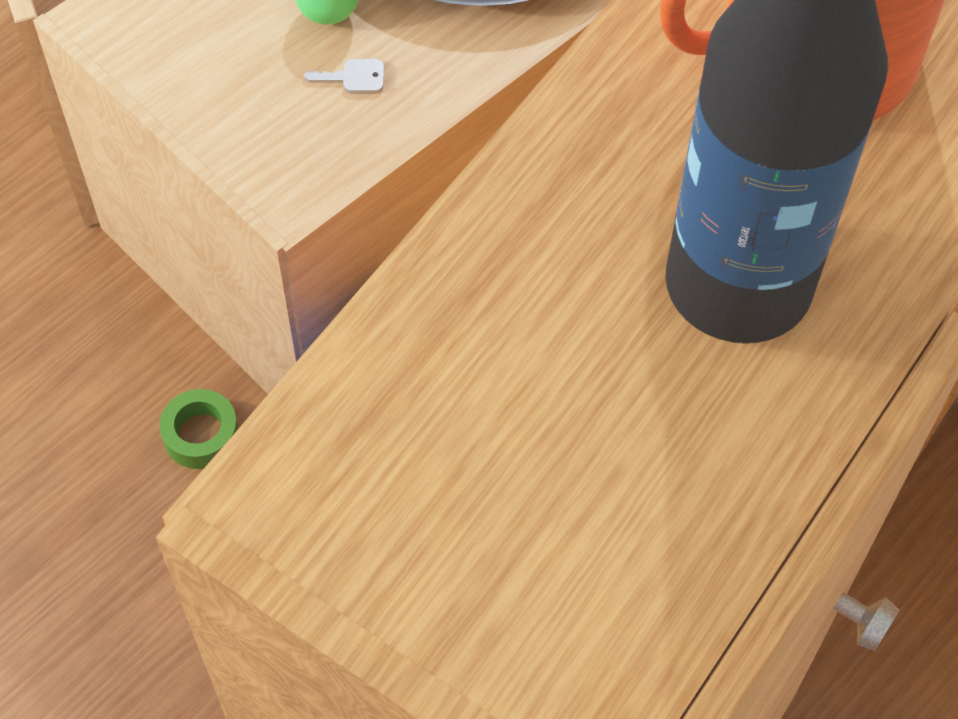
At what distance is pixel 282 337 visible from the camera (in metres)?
1.074

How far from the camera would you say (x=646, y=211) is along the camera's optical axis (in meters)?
0.706

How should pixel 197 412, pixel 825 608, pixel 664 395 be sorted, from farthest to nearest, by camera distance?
pixel 197 412, pixel 825 608, pixel 664 395

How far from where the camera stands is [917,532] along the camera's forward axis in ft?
3.736

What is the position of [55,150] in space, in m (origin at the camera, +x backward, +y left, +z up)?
(-1.289, 0.319, 0.157)

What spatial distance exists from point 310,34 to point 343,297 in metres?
0.163

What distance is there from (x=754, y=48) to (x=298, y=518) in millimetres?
239

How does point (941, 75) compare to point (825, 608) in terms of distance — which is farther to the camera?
point (825, 608)

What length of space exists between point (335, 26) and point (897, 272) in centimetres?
47.8

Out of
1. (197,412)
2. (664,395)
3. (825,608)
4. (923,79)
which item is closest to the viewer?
(664,395)

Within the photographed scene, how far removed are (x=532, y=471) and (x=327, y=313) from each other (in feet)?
1.438

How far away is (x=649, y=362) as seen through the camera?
670 millimetres

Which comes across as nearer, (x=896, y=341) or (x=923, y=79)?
(x=896, y=341)

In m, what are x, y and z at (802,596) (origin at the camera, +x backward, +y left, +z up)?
(-0.622, -0.118, -0.086)

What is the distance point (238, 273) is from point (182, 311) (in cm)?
17.3

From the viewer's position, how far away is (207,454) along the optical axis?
114.3 centimetres

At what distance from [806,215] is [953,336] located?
114 mm

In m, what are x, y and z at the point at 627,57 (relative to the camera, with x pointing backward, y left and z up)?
(-0.746, -0.064, 0.132)

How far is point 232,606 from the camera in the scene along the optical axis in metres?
0.640

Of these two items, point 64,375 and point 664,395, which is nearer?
point 664,395

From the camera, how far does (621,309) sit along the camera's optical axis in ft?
2.237

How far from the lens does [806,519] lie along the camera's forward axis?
637mm

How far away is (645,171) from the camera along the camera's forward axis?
0.716m
